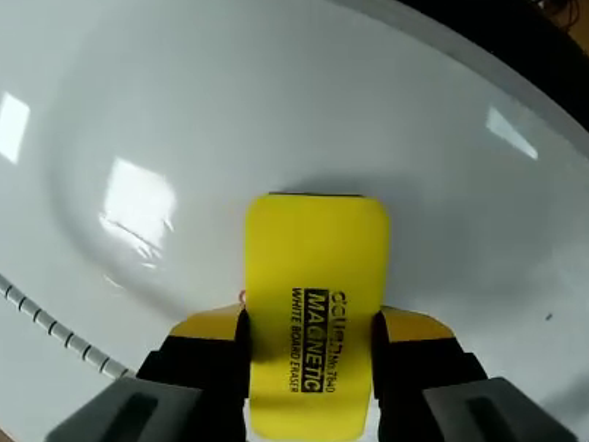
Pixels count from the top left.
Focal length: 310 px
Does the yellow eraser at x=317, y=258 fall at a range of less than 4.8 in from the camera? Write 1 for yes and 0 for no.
1
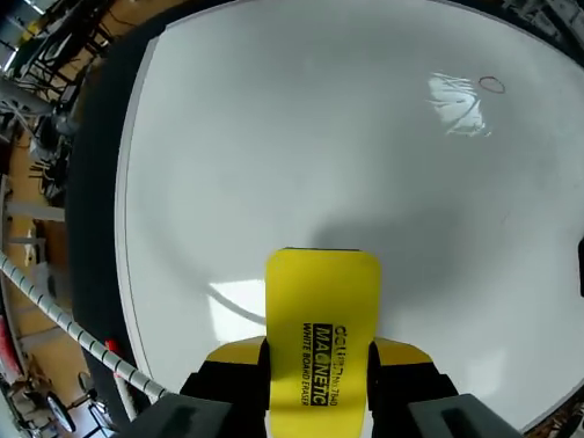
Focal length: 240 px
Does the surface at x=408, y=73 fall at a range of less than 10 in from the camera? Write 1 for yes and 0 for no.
1
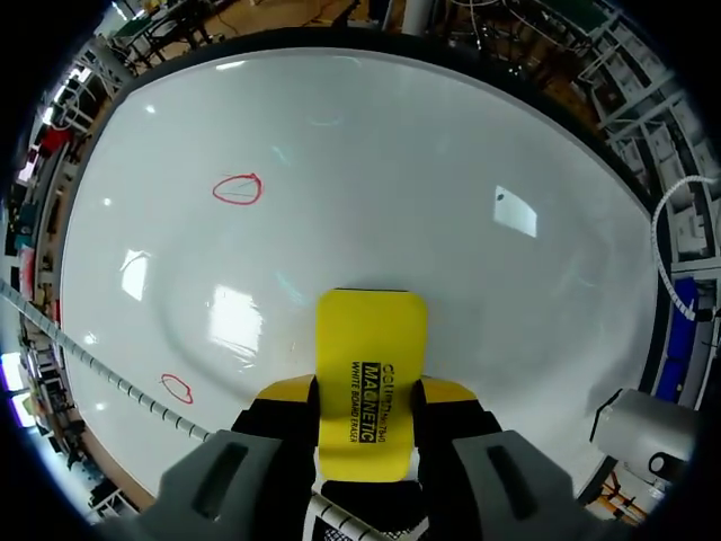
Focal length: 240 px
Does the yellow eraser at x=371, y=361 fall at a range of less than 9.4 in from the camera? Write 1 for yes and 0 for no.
1
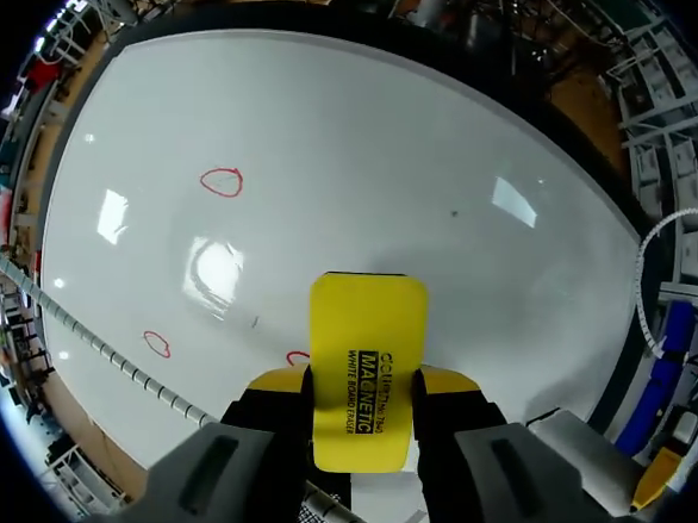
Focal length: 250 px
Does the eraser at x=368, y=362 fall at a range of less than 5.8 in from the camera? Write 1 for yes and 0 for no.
1
